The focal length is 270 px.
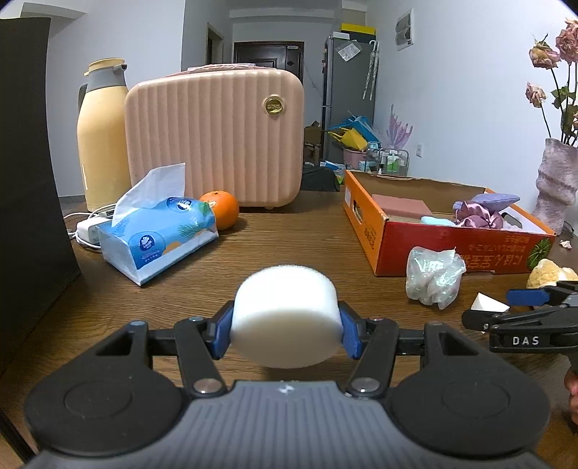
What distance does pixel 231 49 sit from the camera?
3698mm

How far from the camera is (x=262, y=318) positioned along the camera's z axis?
116 millimetres

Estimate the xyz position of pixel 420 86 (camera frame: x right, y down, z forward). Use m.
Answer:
(0.972, -1.136, 1.568)

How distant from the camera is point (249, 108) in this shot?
0.370 m

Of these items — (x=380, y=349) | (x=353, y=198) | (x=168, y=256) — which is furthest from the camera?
(x=353, y=198)

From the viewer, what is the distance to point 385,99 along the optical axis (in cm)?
230.4

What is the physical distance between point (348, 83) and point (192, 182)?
280.1 centimetres

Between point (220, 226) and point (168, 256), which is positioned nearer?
point (168, 256)

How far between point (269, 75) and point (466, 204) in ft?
1.219

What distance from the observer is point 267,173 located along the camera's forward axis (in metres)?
0.421

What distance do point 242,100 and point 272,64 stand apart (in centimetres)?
451.4

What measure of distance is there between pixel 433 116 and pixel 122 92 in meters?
1.746

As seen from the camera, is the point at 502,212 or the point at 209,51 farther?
the point at 209,51

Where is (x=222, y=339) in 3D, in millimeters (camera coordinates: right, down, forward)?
(-28, 42, 108)

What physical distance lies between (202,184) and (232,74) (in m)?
0.184

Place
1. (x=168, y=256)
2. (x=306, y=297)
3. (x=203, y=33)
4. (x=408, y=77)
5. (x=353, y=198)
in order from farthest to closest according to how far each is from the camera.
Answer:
(x=203, y=33) → (x=408, y=77) → (x=353, y=198) → (x=168, y=256) → (x=306, y=297)

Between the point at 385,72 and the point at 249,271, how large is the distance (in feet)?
9.057

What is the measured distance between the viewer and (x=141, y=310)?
0.234m

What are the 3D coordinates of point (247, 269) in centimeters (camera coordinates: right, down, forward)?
(-4.6, 3.2, 30.9)

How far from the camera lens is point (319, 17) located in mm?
3287

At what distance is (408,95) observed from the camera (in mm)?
1776

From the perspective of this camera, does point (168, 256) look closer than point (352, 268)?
Yes

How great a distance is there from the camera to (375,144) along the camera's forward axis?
219.8 centimetres
